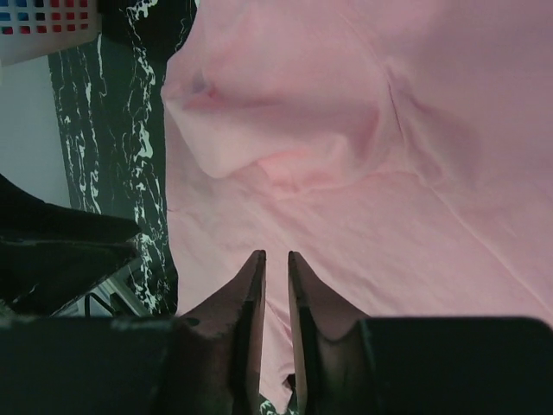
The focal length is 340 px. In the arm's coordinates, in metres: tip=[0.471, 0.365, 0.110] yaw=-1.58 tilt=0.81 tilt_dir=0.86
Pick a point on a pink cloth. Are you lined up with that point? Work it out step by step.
Pink cloth: at (369, 137)
Spot straight below the gripper: (365, 199)
Error right in the image ≈ 0.000 m
Error up in the image ≈ 0.039 m
Image right, in the arm's axes = (cos(yaw), sin(yaw)) = (cos(-1.58), sin(-1.58)) = (-0.009, -1.000)
Image up, in the arm's axes = (-sin(yaw), cos(yaw)) = (1.000, -0.009)
Move = error right × image right + error up × image up = 0.000 × (-0.009, -1.000) + 0.039 × (1.000, -0.009) = (0.039, 0.000) m
Goal = tip + move = (0.471, 0.365) + (0.039, 0.000) = (0.510, 0.365) m
Distance to move = √(0.039² + 0.000²) = 0.039 m
Lined up (within 0.02 m)? 0.039 ≥ 0.02, so no
